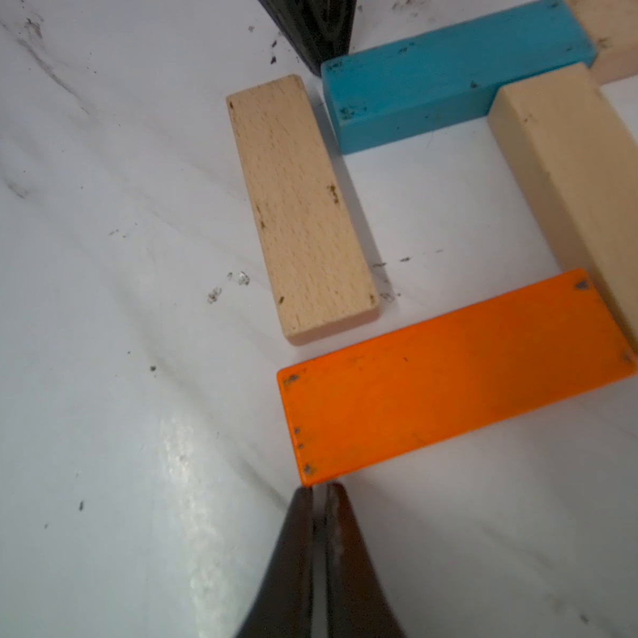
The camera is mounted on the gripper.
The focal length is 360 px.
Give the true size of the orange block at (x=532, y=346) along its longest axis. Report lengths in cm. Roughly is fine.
9 cm
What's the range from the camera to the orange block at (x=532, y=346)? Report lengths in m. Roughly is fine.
0.09 m
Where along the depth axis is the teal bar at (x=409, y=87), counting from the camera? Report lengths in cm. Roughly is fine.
12 cm
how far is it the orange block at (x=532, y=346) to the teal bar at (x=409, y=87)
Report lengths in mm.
89 mm
